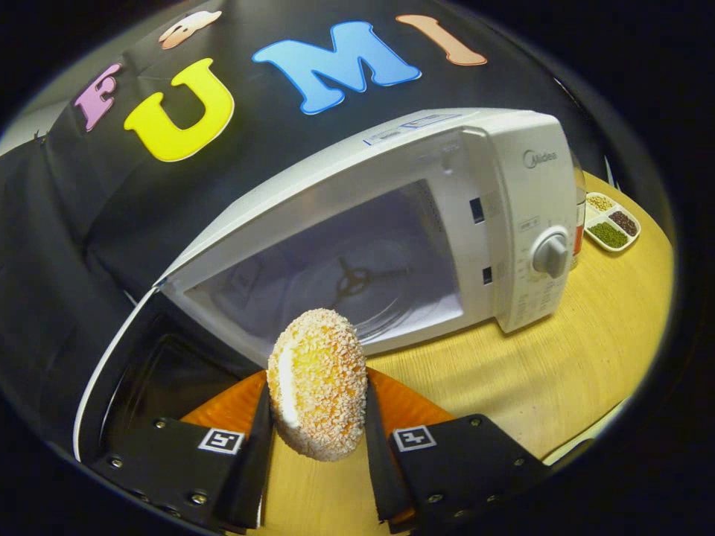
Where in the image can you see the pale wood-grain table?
(553, 372)

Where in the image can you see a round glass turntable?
(359, 286)

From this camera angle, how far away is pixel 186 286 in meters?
0.206

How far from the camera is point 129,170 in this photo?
38.2 centimetres

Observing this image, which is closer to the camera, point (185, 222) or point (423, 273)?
point (423, 273)

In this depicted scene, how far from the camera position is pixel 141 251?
49.4 centimetres

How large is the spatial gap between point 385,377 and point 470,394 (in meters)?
0.153

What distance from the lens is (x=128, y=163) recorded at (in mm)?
369

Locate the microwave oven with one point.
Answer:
(404, 223)

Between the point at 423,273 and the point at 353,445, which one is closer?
the point at 353,445

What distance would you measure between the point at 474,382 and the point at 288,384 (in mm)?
215

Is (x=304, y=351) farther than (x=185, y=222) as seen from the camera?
No

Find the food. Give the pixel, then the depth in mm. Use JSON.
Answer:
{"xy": [318, 383], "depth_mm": 99}

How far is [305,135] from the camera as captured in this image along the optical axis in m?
0.454

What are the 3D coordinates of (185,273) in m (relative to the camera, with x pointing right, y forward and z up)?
(-0.171, 0.195, -0.006)

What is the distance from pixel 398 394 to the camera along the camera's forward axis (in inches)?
4.29

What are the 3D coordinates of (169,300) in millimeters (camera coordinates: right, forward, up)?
(-202, 198, -40)

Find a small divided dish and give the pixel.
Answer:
[610,223]

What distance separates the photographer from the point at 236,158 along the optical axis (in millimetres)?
455

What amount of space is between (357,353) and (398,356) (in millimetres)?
185

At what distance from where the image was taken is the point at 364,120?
44.9cm

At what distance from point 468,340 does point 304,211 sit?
0.248 meters
